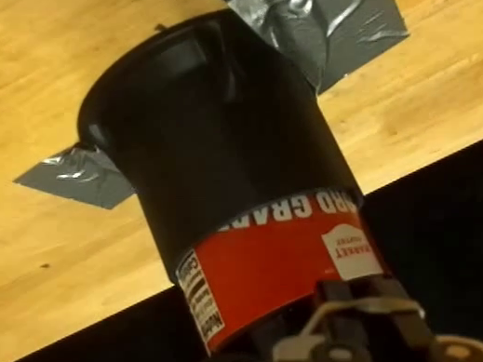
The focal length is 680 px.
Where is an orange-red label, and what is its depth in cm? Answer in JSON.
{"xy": [282, 261], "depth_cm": 22.7}
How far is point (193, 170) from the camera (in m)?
0.241
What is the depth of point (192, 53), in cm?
24.0
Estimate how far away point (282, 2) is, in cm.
24.5
